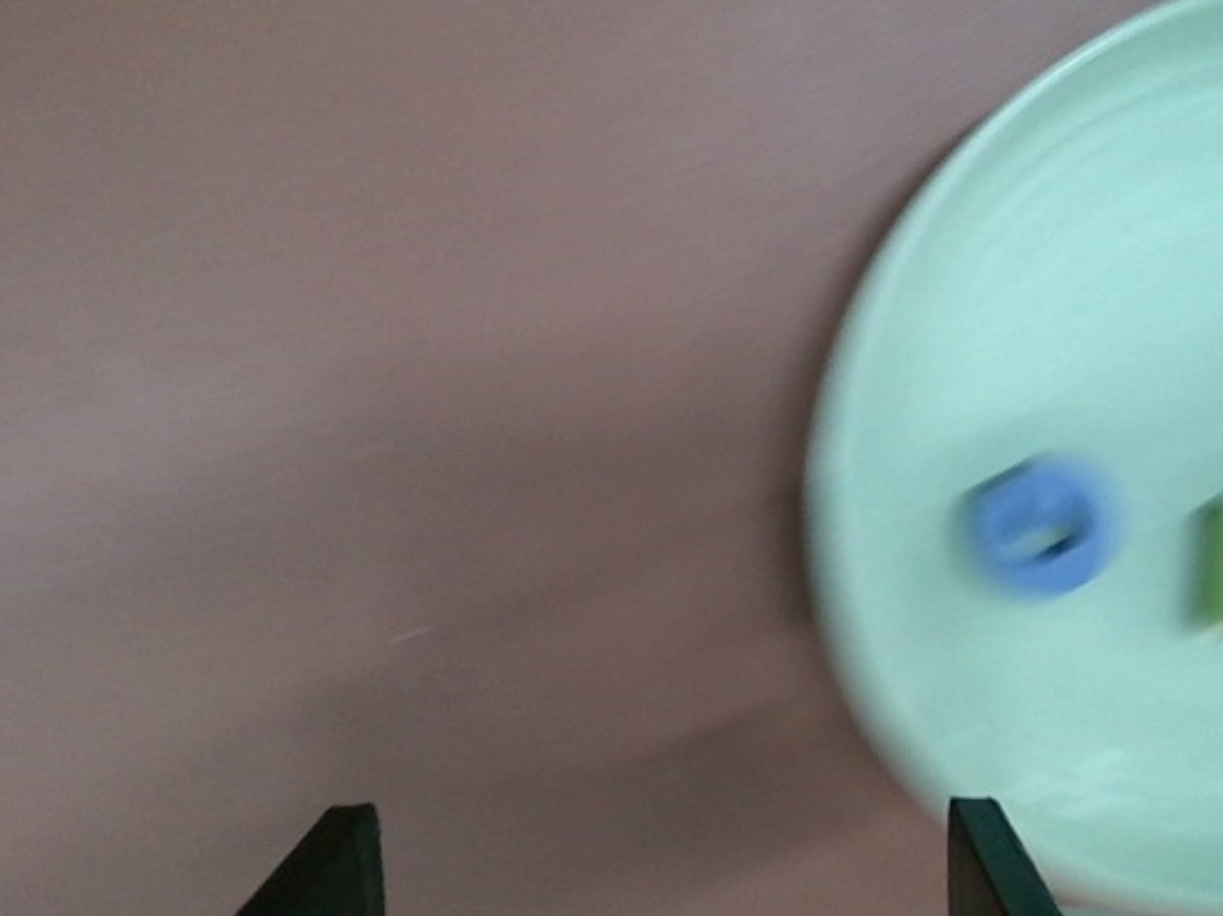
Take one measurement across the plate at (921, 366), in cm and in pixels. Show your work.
Actual size ≈ 19.4 cm
Edge pixels: (1159, 8), (1159, 914)
Size in pixels = 914 - 8 = 906 px
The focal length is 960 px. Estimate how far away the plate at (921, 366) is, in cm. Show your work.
Depth = focal length · actual size / size in pixels = 960 · 19.4 / 906 = 20.6 cm
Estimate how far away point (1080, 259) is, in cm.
21.1
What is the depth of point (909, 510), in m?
0.214
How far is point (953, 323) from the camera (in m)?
0.210
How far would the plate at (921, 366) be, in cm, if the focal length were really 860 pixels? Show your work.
Depth = focal length · actual size / size in pixels = 860 · 19.4 / 906 = 18.4 cm
